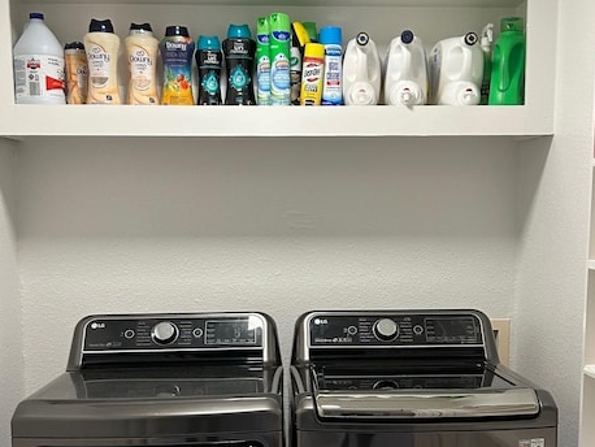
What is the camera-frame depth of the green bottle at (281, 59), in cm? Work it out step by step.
Edges: (279, 12), (279, 105)
True size parallel to the image plane ≈ 26.3 cm
Apparent size = 105 - 12 = 93 px
Focal length ≈ 780 px
Depth = focal length * true size / apparent size = 780 * 26.3 / 93 = 220.6 cm
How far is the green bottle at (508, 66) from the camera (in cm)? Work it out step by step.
Edges: (509, 17), (505, 106)
True size parallel to the image plane ≈ 25.5 cm
Apparent size = sqrt((509 - 505)^2 + (106 - 17)^2) = 89 px
Depth = focal length * true size / apparent size = 780 * 25.5 / 89 = 223.5 cm
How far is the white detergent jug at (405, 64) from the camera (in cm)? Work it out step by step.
Edges: (405, 29), (405, 107)
True size parallel to the image plane ≈ 22.2 cm
Apparent size = 107 - 29 = 78 px
Depth = focal length * true size / apparent size = 780 * 22.2 / 78 = 222.0 cm
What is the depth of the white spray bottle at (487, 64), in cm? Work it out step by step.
Edges: (488, 23), (484, 104)
True size parallel to the image plane ≈ 24.2 cm
Apparent size = sqrt((488 - 484)^2 + (104 - 23)^2) = 81 px
Depth = focal length * true size / apparent size = 780 * 24.2 / 81 = 233.0 cm
